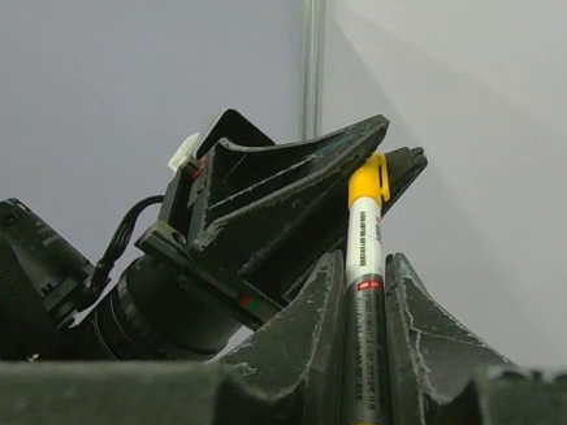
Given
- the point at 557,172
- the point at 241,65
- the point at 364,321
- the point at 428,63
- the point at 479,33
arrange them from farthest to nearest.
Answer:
the point at 241,65
the point at 428,63
the point at 479,33
the point at 557,172
the point at 364,321

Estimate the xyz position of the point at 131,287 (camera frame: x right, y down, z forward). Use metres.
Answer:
(-0.065, 0.033, 0.260)

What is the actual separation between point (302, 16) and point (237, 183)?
2.674ft

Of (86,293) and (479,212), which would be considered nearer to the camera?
(86,293)

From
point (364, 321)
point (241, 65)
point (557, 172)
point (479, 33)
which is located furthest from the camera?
point (241, 65)

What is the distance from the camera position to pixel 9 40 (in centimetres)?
69.0

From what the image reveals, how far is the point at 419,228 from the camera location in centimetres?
85.1

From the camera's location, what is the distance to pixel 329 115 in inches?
38.37

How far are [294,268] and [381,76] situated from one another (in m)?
0.728

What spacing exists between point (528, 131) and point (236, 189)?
0.592 meters

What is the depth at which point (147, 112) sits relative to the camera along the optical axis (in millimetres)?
809

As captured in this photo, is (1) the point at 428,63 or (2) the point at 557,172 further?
(1) the point at 428,63

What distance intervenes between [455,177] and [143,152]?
443mm

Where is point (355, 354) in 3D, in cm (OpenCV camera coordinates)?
(1.4, 2.8, 10.9)

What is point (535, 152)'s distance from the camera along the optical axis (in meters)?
0.716

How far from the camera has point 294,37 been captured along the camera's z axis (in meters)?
0.991

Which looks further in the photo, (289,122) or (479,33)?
(289,122)

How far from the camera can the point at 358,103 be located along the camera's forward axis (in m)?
0.932

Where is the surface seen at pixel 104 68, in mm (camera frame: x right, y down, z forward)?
(-227, -188, 766)

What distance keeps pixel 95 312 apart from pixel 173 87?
608mm

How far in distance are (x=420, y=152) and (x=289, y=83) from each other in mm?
805

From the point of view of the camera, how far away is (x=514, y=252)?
742 millimetres

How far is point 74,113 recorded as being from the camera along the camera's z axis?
0.743 m
